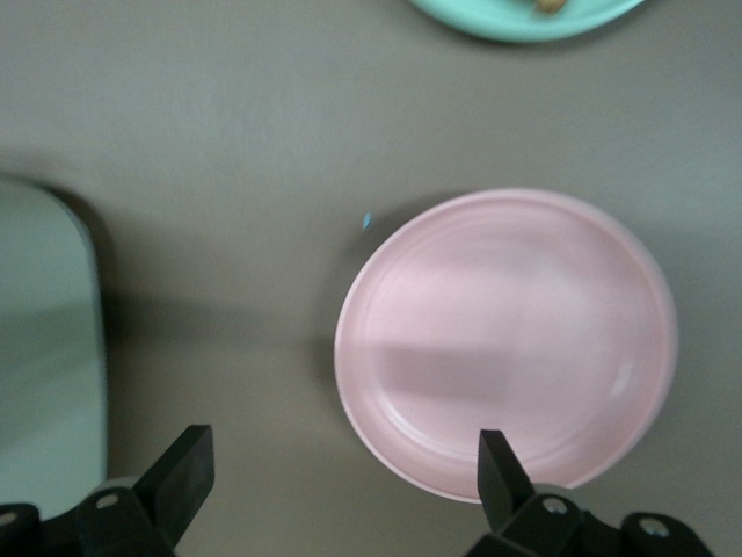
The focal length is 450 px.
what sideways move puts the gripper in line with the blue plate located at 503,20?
81 mm right

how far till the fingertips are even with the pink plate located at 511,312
131 mm

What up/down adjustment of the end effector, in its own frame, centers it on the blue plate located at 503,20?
199 mm up

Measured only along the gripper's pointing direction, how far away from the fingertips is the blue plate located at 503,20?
98 mm

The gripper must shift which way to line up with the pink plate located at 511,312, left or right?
right

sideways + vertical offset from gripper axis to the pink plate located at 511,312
99 mm right, then 32 mm up

